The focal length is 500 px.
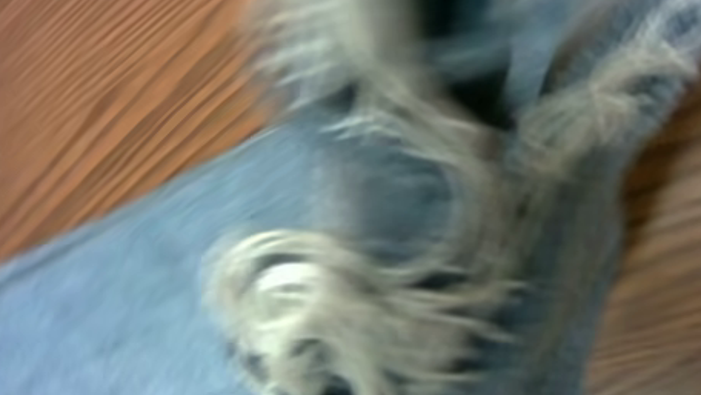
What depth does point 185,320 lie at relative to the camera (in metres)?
0.223

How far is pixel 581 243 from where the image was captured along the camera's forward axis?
14.3cm

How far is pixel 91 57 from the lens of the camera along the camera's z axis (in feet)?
0.841

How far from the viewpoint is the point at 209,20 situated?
223 mm

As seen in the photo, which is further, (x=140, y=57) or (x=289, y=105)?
(x=140, y=57)

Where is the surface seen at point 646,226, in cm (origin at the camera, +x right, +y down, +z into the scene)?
(8.9, 0.9, 14.1)

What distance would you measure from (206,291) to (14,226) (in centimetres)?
13.2

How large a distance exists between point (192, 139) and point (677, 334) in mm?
197

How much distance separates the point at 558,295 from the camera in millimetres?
143

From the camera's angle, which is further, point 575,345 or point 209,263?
point 209,263

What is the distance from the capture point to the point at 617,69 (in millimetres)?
136

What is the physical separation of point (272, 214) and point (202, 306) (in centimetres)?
5.5

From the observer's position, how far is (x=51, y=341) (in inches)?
10.17

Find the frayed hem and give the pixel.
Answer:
[352,332]

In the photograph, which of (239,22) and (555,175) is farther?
(239,22)

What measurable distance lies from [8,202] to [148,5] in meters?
0.134

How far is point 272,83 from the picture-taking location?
206 mm

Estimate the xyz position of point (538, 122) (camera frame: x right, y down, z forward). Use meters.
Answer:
(0.055, -0.022, 0.143)
